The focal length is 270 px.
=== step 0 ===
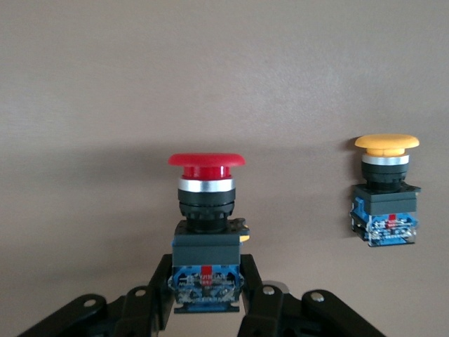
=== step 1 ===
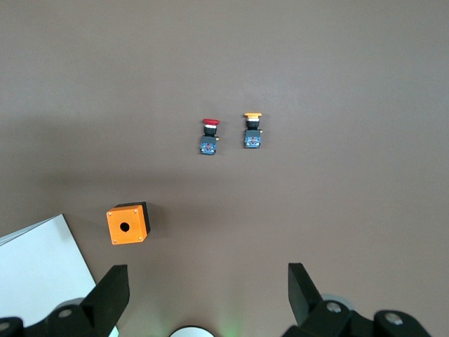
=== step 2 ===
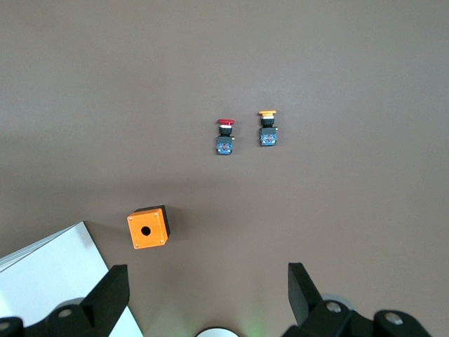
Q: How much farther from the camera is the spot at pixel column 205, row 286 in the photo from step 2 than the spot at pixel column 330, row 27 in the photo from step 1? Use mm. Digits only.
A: 101
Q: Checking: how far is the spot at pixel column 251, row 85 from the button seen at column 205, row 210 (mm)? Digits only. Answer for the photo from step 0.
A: 110
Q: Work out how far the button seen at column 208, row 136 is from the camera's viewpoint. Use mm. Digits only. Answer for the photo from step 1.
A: 610
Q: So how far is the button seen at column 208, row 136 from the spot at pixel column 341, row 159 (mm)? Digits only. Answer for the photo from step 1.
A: 316
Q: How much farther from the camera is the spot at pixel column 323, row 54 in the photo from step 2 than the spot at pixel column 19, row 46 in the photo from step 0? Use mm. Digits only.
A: 404
